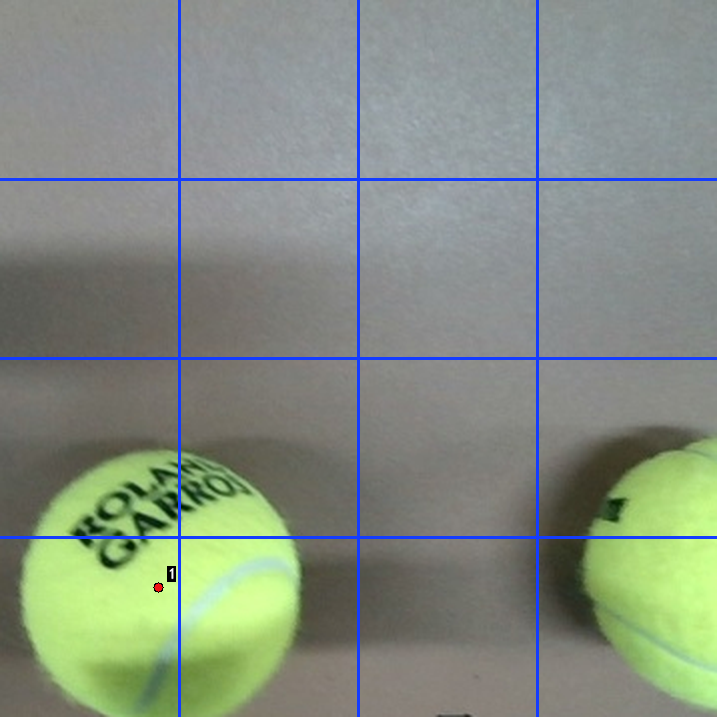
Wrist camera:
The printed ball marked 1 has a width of 66 mm.
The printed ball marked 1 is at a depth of 166 mm.
